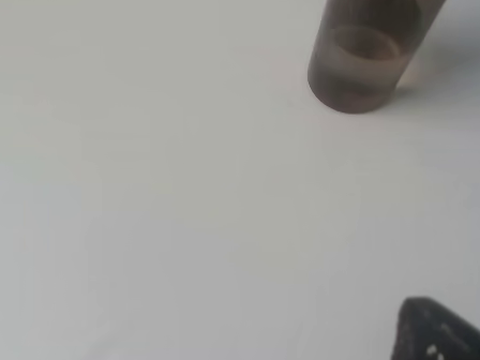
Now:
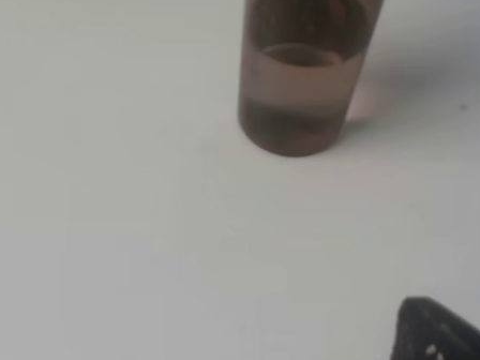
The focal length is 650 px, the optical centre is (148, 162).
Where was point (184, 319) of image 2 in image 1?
[247, 230]
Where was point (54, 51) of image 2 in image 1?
out of view
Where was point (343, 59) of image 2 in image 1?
[399, 51]
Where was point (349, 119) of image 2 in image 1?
[399, 86]
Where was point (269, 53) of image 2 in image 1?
[343, 36]
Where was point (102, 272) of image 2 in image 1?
[189, 187]
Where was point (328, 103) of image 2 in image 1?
[382, 80]
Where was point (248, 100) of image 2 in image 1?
[318, 65]
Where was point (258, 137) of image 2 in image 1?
[321, 95]
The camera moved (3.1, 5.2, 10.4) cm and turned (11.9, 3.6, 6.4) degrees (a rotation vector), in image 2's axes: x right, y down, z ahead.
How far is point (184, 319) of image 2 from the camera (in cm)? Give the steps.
In image 1: (247, 230)
Lens distortion: small
Corrected for the turn = (247, 230) rotated by (-11.9, -3.6, -6.4) degrees = (224, 360)
Disparity in y = 360 - 319 = 41 px
Pixels from centre = 360 - 162 = 198 px
Depth = (focal length * move down - pixels from centre * move ahead) / disparity = (650 * 5.2 - 198 * 10.4) / 41 = (3380 - 2059.2) / 41 = 1320.8 / 41 = 32.2 cm
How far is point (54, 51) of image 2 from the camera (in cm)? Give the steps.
In image 1: out of view, so can't triangulate
Estimated depth: about 43.9 cm
